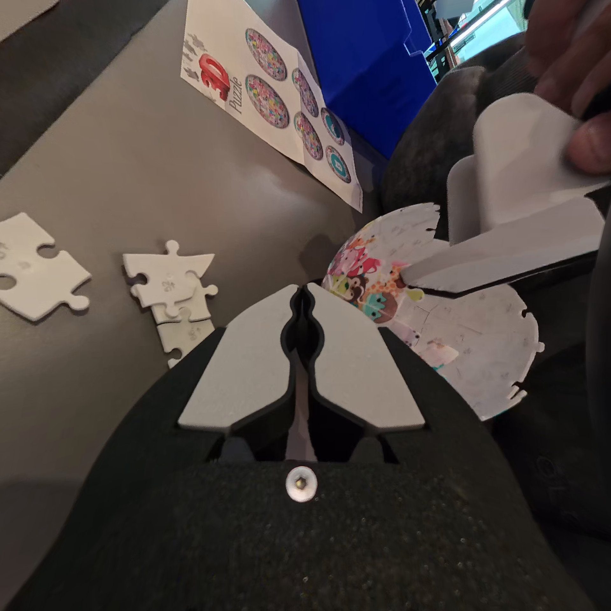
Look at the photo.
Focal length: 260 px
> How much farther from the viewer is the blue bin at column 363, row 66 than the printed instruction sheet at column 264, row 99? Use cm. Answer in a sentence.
It's 4.9 cm deeper.
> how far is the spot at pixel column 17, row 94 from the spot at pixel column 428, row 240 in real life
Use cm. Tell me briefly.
Roughly 19.7 cm.
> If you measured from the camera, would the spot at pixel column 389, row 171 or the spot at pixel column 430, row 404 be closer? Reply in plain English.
The spot at pixel column 430, row 404, by the look of it.
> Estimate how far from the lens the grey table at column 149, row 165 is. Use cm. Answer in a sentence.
I'd say 13.0 cm.
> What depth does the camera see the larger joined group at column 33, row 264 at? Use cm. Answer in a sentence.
Its depth is about 8.9 cm.
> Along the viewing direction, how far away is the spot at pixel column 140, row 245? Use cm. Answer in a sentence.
Its depth is about 11.8 cm.
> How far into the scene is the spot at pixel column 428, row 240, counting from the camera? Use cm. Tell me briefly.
Roughly 15.4 cm.
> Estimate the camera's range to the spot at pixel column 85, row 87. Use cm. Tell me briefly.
Somewhere near 11.8 cm.
